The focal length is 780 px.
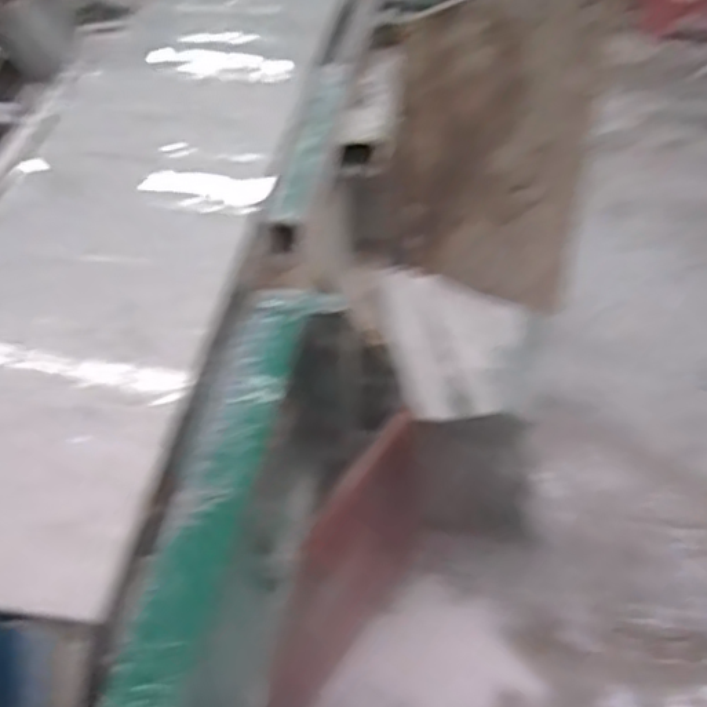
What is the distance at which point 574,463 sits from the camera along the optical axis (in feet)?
4.88

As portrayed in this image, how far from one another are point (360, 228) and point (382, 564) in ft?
1.84

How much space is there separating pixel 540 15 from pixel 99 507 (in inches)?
44.10

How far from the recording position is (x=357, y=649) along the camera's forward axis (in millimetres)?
1259

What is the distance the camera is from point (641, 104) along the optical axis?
7.972ft

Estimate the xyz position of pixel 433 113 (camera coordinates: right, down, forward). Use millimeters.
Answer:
(120, -350, 1289)

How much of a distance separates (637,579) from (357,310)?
0.68 metres

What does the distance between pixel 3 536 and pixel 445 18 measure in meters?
0.99

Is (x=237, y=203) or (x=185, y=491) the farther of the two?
(x=237, y=203)

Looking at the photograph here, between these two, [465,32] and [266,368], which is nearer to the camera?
[266,368]

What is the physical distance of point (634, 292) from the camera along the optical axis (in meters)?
1.90

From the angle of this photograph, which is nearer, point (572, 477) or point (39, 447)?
point (39, 447)

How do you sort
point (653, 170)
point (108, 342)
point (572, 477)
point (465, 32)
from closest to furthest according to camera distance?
point (108, 342) → point (465, 32) → point (572, 477) → point (653, 170)

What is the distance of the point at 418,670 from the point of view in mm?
1270

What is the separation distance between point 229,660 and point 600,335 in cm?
133.3

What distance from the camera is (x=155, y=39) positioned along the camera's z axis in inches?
52.09

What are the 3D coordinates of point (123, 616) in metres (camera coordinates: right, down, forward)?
(-0.173, 0.198, 0.551)

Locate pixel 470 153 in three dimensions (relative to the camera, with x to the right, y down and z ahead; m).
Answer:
(0.187, -0.306, 1.351)

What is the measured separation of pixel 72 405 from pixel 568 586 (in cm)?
98.5

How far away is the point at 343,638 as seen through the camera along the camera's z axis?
3.969ft

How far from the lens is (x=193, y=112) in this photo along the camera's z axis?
103.1cm

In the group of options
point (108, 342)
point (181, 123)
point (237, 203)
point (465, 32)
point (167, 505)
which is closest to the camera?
point (167, 505)

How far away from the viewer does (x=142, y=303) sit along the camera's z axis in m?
0.76
